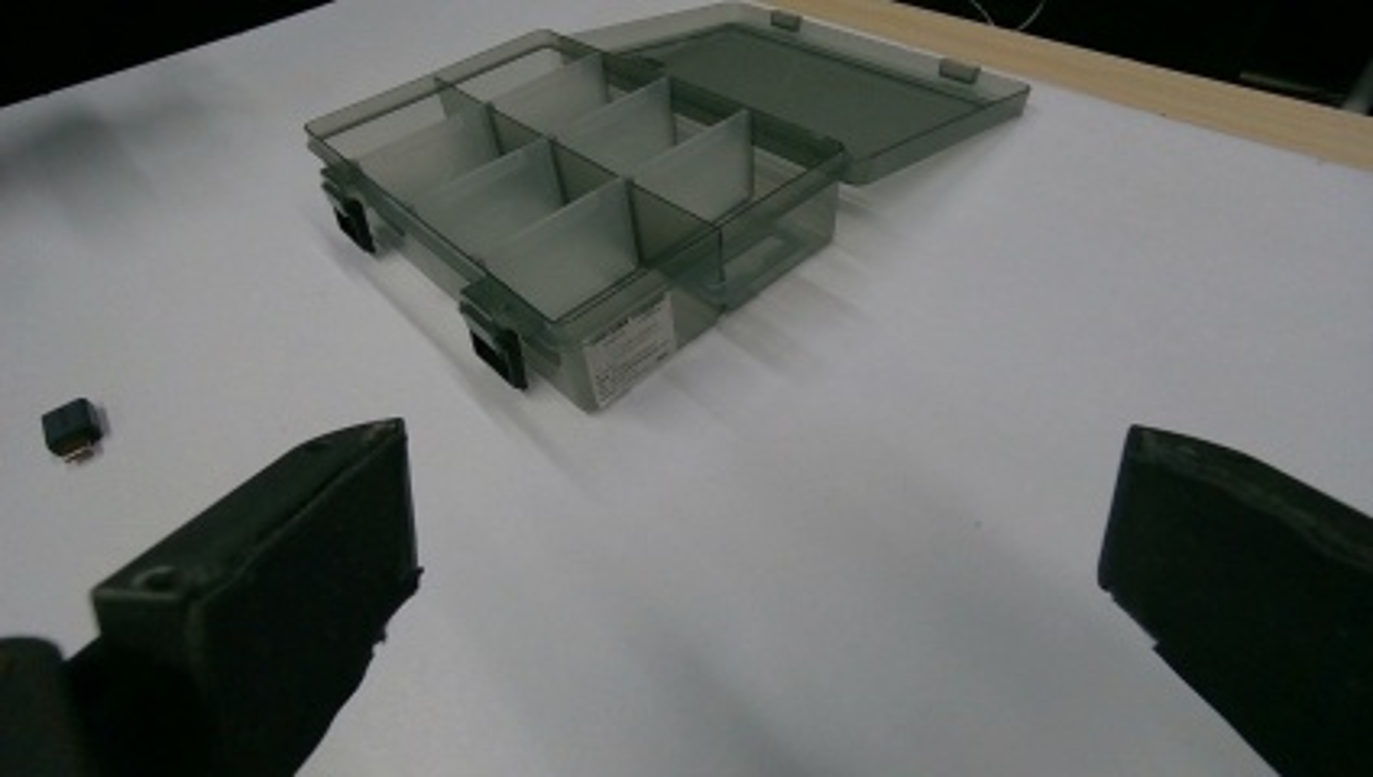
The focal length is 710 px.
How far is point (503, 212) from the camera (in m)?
0.280
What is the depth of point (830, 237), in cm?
27.7
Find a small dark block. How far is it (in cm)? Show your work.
Position in the image: (69, 428)
Opposite edges: (74, 399), (74, 458)
Size in pixels = 458 − 399 = 59 px
Physical size ≈ 2.1 cm
Distance from the camera = focal length × physical size ÷ size in pixels = 710 × 2.1 ÷ 59 = 25.3 cm
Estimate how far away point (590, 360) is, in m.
0.213
